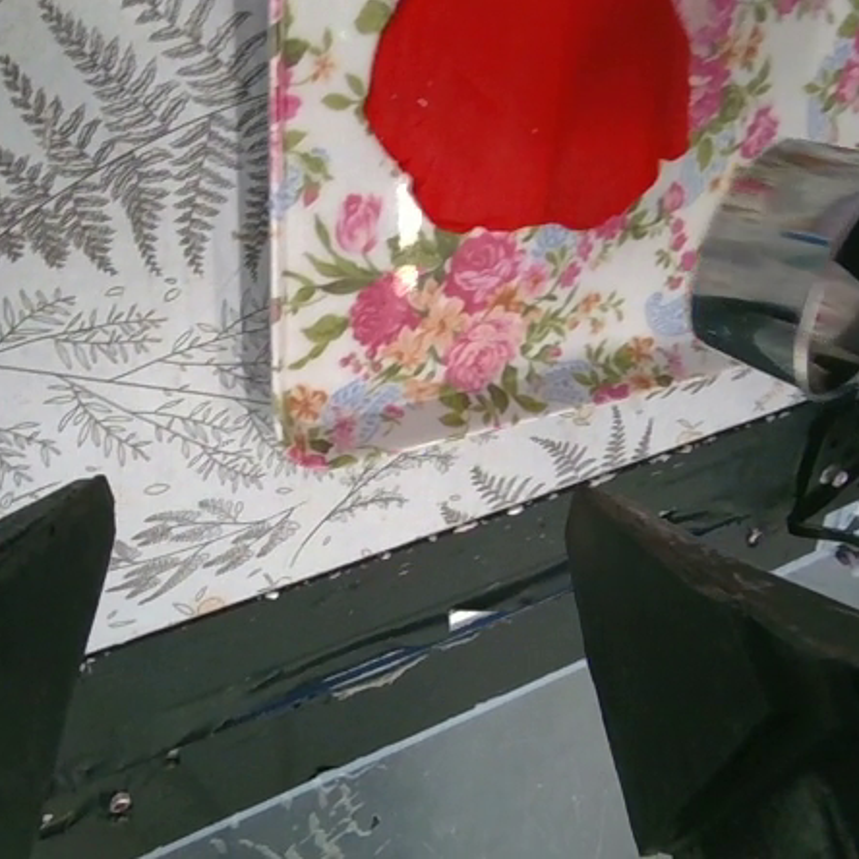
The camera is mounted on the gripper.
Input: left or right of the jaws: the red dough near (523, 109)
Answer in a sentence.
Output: Relative to the gripper, the red dough near (523, 109) is on the right.
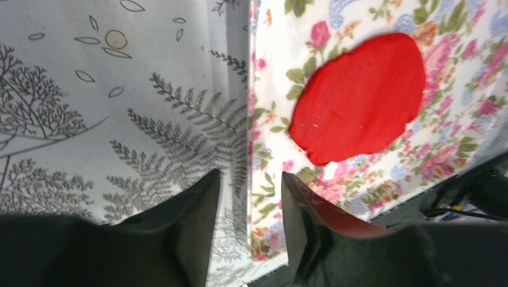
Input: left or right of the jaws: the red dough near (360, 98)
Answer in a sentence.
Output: Relative to the gripper, the red dough near (360, 98) is on the right.
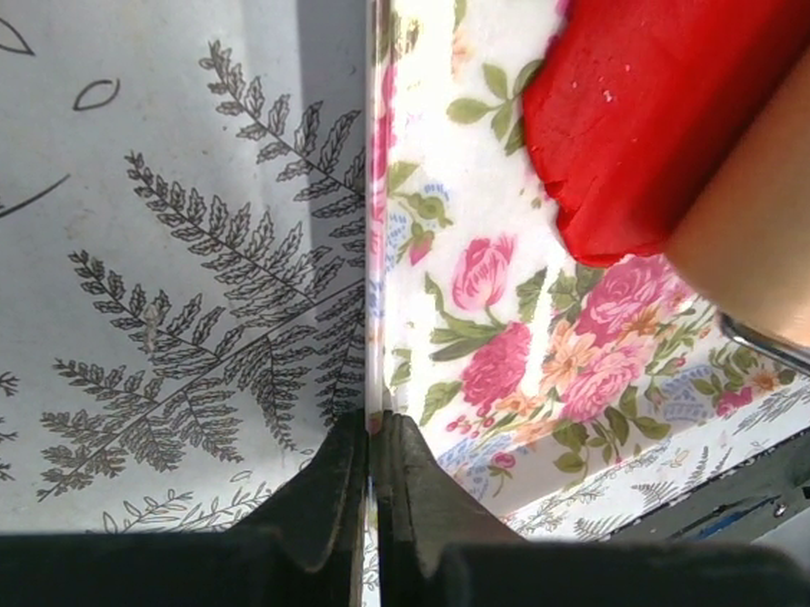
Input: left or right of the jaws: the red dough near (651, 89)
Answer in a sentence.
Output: Relative to the gripper, the red dough near (651, 89) is on the right.
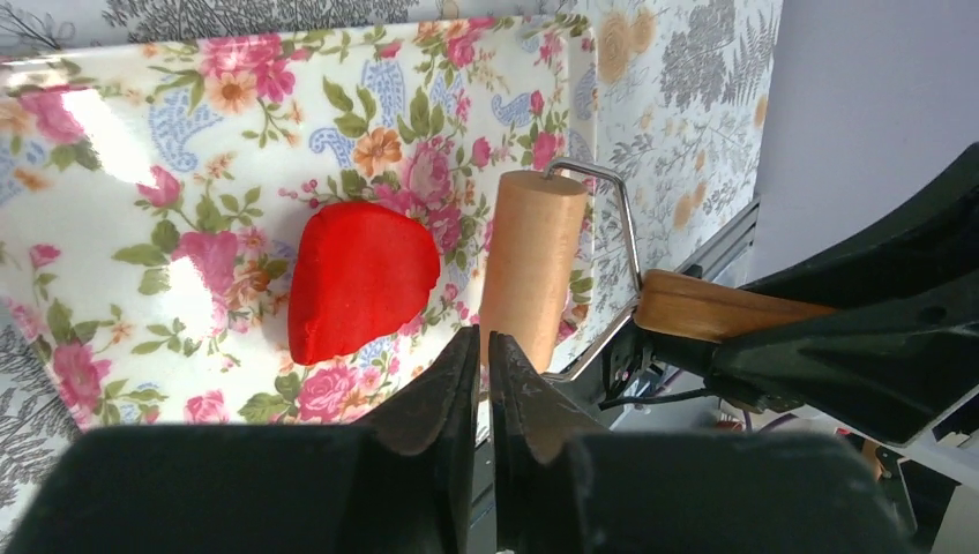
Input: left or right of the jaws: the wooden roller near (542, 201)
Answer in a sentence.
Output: Relative to the gripper, the wooden roller near (542, 201) is on the right.
